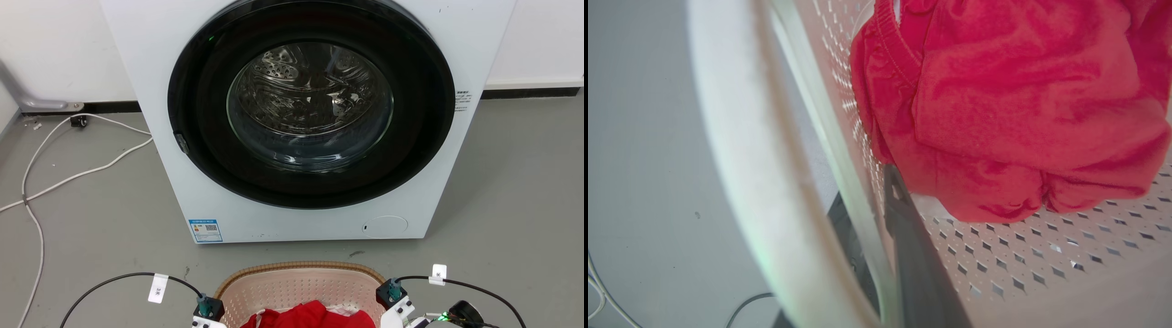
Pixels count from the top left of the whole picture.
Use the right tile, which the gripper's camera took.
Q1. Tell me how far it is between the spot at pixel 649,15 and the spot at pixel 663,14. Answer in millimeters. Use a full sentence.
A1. In the real scene, the spot at pixel 649,15 and the spot at pixel 663,14 are separated by 28 mm, point to point.

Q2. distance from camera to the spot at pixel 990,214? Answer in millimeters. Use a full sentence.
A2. Along the camera's viewing axis, the spot at pixel 990,214 is 200 mm out.

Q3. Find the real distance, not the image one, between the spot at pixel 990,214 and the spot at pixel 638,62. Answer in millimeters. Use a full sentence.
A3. From the spot at pixel 990,214 to the spot at pixel 638,62 it is 610 mm.

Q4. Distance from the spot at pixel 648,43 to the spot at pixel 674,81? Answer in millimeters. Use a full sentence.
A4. The distance from the spot at pixel 674,81 to the spot at pixel 648,43 is 88 mm.

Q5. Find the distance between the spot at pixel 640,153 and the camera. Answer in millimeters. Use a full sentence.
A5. Relative to the camera, the spot at pixel 640,153 sits at a depth of 388 mm.

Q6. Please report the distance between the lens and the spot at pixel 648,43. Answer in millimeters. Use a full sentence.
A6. The distance between the camera and the spot at pixel 648,43 comes out to 379 mm.

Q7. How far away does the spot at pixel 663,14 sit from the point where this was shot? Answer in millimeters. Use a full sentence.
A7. The spot at pixel 663,14 is at a depth of 373 mm.

